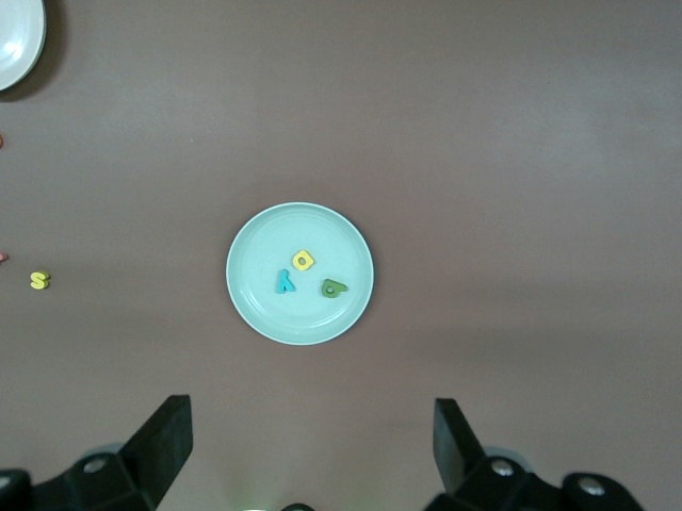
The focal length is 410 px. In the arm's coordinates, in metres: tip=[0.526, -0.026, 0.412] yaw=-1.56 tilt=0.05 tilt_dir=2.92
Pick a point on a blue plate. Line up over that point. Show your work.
Blue plate: pixel (299, 302)
Where the gripper would land: (336, 250)
Gap right in the picture ≈ -0.053 m
Gap up in the picture ≈ -0.075 m
Picture right, in the arm's axes = (cos(yaw), sin(yaw)) = (cos(-1.56), sin(-1.56)) = (0.011, -1.000)
Picture up, in the arm's axes = (-sin(yaw), cos(yaw)) = (1.000, 0.011)
Move = gap right × picture right + gap up × picture up = -0.053 × (0.011, -1.000) + (-0.075) × (1.000, 0.011) = (-0.076, 0.052) m
Target = tip + move = (0.526, -0.026) + (-0.076, 0.052) = (0.450, 0.026) m
Distance to move = √((-0.076)² + 0.052²) = 0.092 m
Lined up to begin with (within 0.02 m)? 0.092 ≥ 0.02, so no
